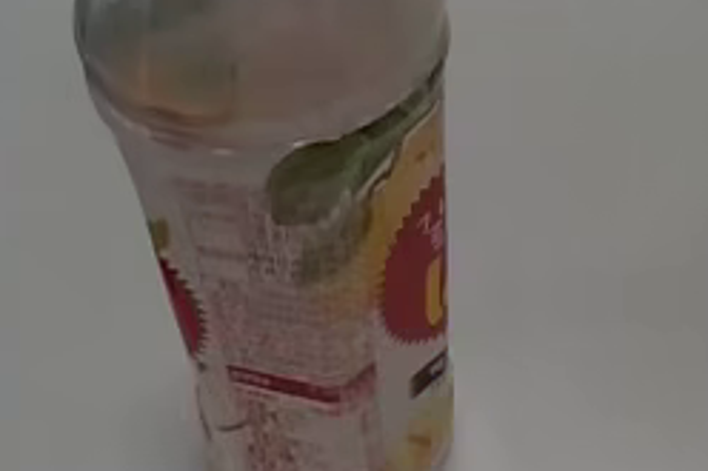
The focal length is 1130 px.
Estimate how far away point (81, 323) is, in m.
0.332
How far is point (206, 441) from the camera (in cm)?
30.1
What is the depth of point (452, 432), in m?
0.297
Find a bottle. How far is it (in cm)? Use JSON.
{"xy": [269, 55], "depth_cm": 17.2}
